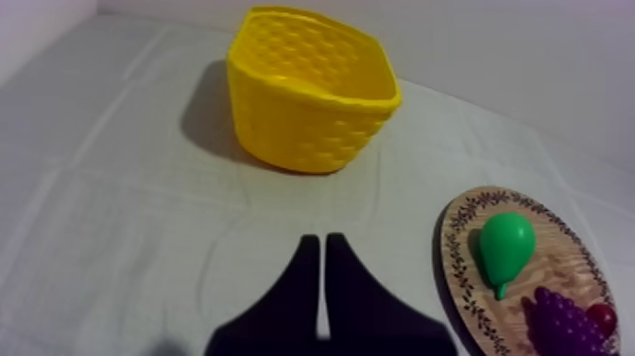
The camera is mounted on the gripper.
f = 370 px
the basket width across = 17 cm.
the round wooden board/the basket farther from lens = The basket.
